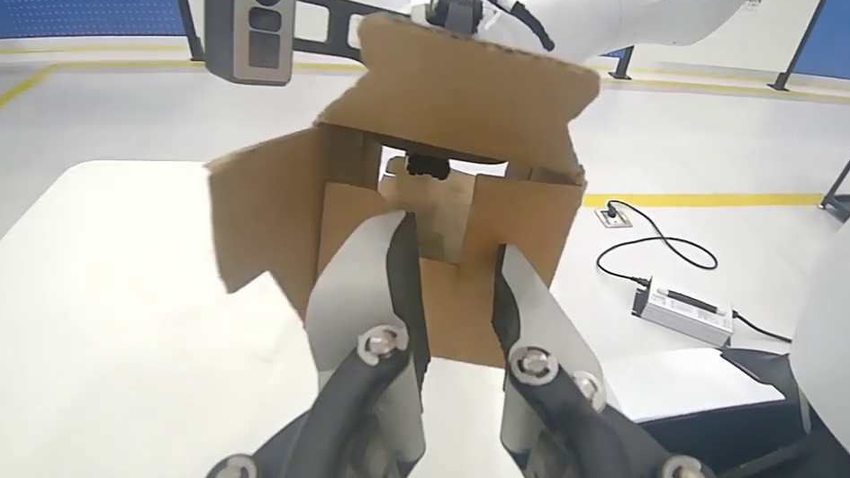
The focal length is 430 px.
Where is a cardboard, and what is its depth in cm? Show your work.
Location: (291, 199)
Opposite edges: (269, 140), (568, 228)
Apparent span = √((568 − 269)² + (228 − 140)²) = 312 px
True span ≈ 8.8 cm
Distance = focal length × true span / apparent span = 430 × 8.8 / 312 = 12.1 cm
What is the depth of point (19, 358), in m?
0.328
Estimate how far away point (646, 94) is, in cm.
297.6
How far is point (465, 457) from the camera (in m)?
0.323
